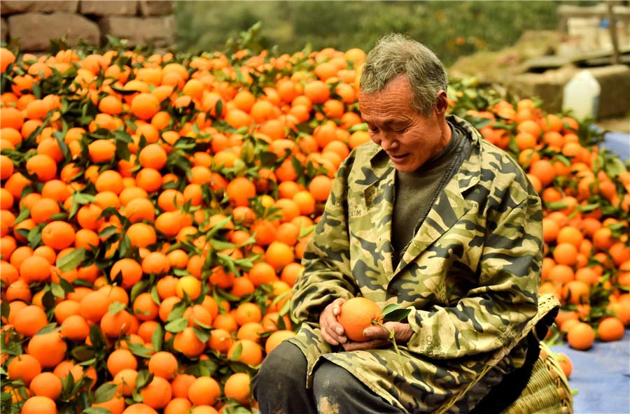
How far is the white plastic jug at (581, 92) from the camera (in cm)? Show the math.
Opposite edges: (582, 70), (582, 120)
Physical span ≈ 32.5 cm
Span in the image = 120 − 70 = 50 px
Focal length ≈ 670 px
Distance from the camera = focal length × physical span ÷ span in the image = 670 × 32.5 ÷ 50 = 435.5 cm
